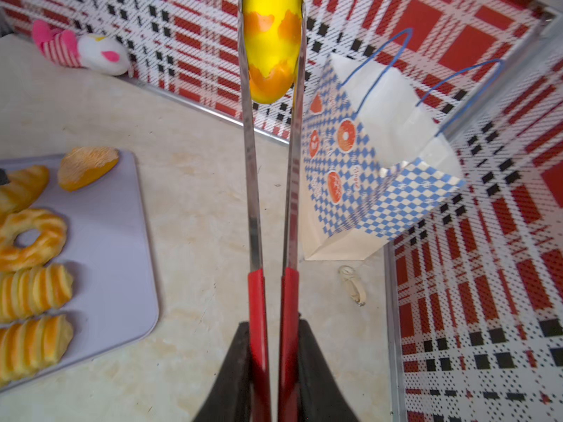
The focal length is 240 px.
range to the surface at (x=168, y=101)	64.3 cm
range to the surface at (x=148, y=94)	63.3 cm
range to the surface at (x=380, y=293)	52.9 cm
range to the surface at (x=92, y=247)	40.7 cm
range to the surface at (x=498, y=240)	41.1 cm
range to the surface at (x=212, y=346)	39.0 cm
